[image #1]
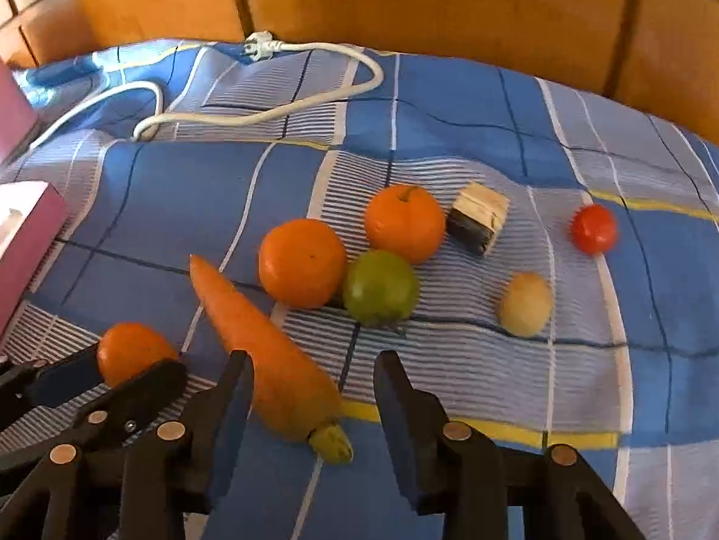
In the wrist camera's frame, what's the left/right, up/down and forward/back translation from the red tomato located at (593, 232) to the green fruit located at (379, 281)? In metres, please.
left 0.121 m; down 0.023 m; back 0.005 m
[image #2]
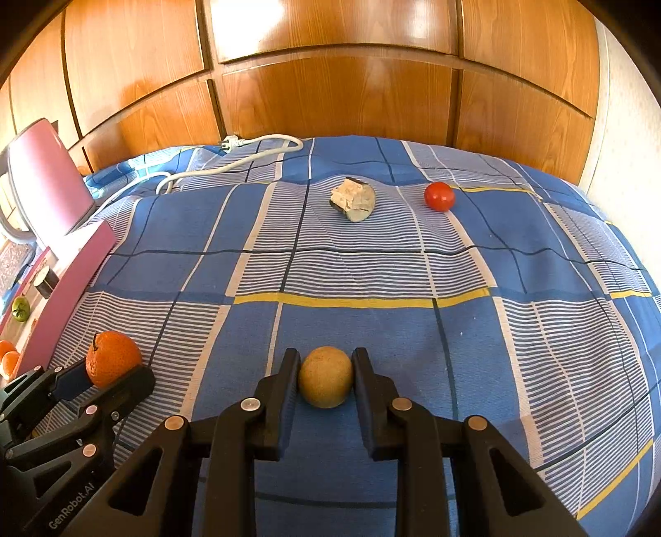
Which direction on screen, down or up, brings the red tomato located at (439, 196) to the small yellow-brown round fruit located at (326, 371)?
down
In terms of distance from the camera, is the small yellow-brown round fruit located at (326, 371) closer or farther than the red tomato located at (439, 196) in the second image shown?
closer
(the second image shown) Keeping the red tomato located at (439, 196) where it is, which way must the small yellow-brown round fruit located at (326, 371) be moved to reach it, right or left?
right
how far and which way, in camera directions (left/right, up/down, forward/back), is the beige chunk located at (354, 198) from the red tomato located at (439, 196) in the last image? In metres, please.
left 0.076 m; down 0.010 m; back 0.008 m
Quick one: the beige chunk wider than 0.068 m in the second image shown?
no
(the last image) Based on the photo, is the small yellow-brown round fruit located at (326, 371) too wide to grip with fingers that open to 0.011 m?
yes
